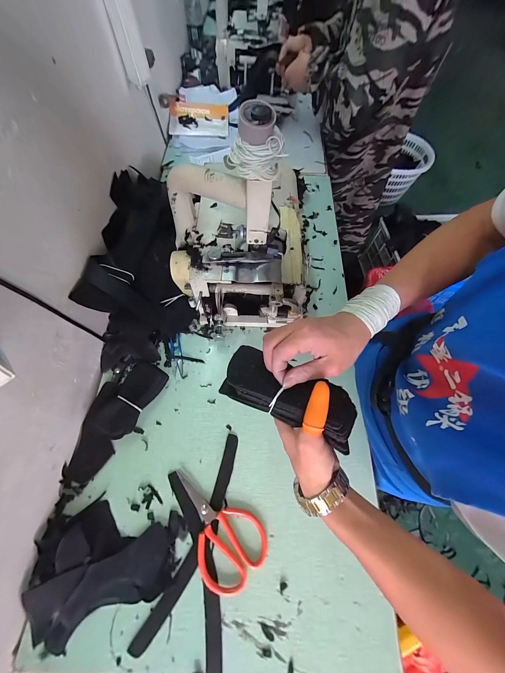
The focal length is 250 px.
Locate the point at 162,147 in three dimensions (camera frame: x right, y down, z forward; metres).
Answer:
(-0.281, -0.591, 0.775)

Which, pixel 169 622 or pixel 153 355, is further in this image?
pixel 153 355

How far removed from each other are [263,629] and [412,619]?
255 mm

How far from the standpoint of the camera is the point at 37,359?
378 millimetres

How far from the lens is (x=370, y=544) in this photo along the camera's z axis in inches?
9.35

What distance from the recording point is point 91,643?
1.144 ft

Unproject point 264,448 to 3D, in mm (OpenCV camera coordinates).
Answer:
(23, 210, 463)

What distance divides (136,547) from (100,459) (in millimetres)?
153

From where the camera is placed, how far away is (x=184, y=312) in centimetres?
55.5

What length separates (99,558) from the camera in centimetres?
38.2

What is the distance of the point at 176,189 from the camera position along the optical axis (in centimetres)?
43.1

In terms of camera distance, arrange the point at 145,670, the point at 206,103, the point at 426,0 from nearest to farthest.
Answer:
the point at 145,670
the point at 426,0
the point at 206,103

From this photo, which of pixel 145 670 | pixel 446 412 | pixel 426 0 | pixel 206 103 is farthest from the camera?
pixel 206 103

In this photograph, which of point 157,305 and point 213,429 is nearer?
point 213,429

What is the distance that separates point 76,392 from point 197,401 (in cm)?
21.9

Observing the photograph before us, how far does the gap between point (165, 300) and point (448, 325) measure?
48.6 cm

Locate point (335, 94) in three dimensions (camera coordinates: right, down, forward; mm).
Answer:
(216, -632, 646)

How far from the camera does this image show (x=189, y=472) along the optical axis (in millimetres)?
444

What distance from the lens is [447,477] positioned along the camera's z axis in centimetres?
20.6

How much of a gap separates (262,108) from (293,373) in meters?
0.302

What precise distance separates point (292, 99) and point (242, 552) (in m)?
1.316

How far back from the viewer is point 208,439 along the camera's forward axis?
46.9 cm
